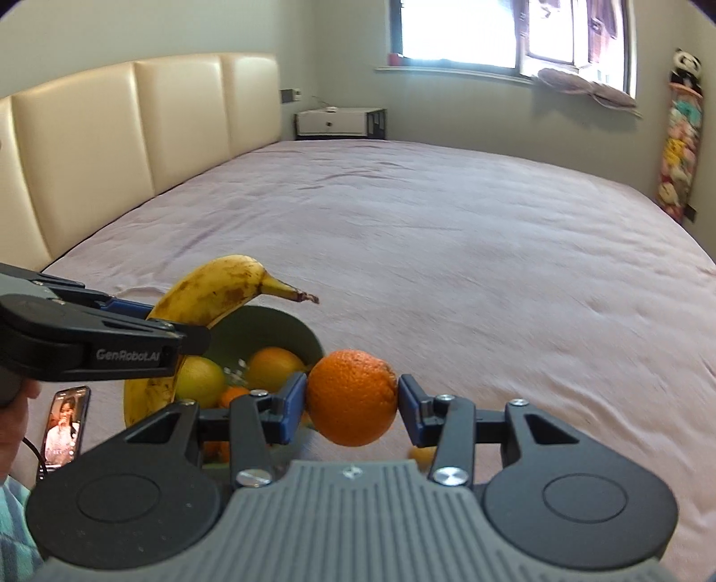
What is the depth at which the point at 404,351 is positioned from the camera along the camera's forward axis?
0.40 meters

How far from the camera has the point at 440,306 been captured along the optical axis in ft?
1.54

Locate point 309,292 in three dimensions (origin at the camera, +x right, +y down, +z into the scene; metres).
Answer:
(-0.066, -0.015, 0.510)

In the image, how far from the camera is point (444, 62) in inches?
69.16

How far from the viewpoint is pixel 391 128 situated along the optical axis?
6.864 feet

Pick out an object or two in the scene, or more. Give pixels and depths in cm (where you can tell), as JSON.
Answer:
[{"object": "orange-yellow fruit", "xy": [275, 369], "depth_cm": 31.6}, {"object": "white nightstand", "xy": [339, 121], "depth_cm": 182.6}, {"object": "cream padded headboard", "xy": [134, 148], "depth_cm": 86.3}, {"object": "yellow fruit", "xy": [199, 381], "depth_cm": 30.5}, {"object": "phone", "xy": [64, 425]}, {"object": "window", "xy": [470, 35]}]

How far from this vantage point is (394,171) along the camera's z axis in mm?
1050

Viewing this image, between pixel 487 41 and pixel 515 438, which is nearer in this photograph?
pixel 515 438

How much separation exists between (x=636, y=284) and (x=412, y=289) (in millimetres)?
476

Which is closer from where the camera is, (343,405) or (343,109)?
(343,405)

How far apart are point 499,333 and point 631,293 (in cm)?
33.7

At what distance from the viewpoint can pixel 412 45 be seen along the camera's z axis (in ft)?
6.00

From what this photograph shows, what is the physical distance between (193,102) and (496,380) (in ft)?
4.46

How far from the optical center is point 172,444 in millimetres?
63

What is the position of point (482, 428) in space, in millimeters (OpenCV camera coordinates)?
(37, 36, 87)

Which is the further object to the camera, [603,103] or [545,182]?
[603,103]

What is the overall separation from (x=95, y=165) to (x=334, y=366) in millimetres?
1093

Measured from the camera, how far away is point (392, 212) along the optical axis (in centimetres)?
76.0
